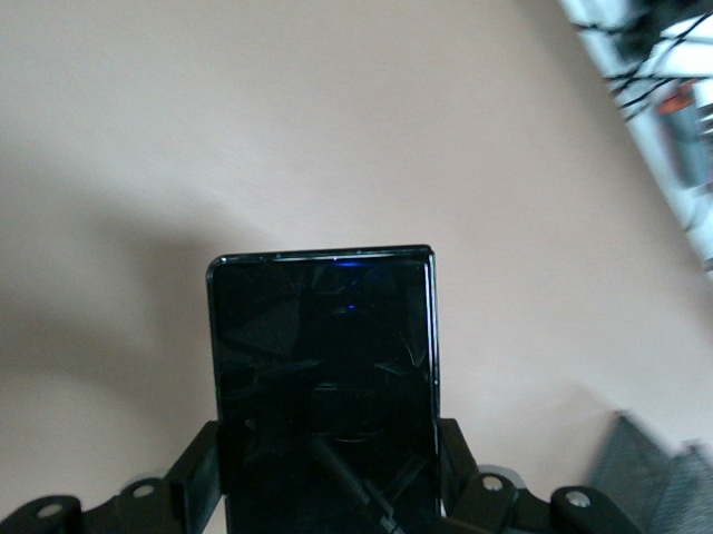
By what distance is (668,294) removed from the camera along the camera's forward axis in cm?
46.1

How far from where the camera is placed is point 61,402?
0.20 metres

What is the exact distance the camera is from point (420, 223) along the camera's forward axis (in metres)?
0.29

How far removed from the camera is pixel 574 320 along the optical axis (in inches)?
15.29

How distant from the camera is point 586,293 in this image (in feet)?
1.28

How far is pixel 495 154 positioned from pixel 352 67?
0.12m

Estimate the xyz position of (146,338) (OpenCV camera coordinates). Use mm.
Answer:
(-109, 34, 218)

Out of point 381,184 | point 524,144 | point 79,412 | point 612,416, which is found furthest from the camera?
point 612,416

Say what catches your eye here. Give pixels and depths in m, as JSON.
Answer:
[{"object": "long black phone", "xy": [322, 378], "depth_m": 0.134}]

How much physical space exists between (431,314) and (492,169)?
213 mm

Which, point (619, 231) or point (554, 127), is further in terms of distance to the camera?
point (619, 231)

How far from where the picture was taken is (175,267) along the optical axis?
0.721ft

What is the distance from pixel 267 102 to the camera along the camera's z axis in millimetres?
230

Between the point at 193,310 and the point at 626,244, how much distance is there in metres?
0.39

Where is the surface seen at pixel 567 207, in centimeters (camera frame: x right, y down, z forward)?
(17.4, -5.4, 35.9)

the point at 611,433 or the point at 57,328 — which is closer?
the point at 57,328

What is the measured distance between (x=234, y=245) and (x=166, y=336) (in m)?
0.06

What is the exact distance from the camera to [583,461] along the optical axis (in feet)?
1.42
